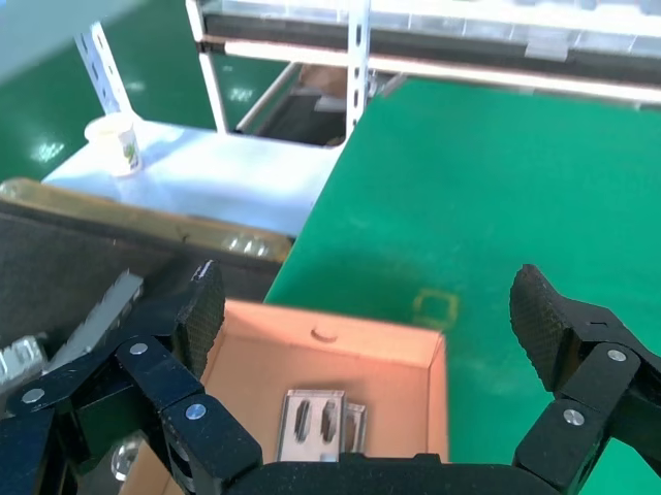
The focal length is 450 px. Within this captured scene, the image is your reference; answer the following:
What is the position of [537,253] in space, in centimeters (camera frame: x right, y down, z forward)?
(20.0, 0.6, 42.5)

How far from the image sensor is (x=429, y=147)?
549 millimetres

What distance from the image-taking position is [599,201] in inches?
18.66

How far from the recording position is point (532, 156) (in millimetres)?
533

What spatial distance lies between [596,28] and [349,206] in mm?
578

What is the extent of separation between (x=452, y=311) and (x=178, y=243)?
33.4 centimetres

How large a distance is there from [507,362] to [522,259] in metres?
0.12

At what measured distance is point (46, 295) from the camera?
1.638ft

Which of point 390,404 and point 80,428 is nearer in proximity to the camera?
point 80,428

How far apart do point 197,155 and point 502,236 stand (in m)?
0.52

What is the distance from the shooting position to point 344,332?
1.094ft

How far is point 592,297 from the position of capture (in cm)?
38.8

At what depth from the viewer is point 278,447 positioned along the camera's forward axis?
304mm

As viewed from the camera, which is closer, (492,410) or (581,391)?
(581,391)

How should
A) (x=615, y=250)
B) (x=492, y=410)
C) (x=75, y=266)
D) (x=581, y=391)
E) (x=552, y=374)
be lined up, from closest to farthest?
(x=581, y=391) < (x=552, y=374) < (x=492, y=410) < (x=615, y=250) < (x=75, y=266)

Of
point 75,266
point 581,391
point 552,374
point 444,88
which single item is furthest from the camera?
point 444,88

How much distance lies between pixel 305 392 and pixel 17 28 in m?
0.26

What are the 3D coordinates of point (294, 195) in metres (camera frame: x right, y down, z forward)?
(-0.052, -0.076, 0.665)

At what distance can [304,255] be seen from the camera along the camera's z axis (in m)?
0.43

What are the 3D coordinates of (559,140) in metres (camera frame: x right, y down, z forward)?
(0.287, -0.134, 0.553)

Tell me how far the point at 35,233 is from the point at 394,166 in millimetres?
456

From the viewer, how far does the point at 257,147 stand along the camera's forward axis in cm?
76.0

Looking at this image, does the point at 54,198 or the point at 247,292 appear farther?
the point at 54,198
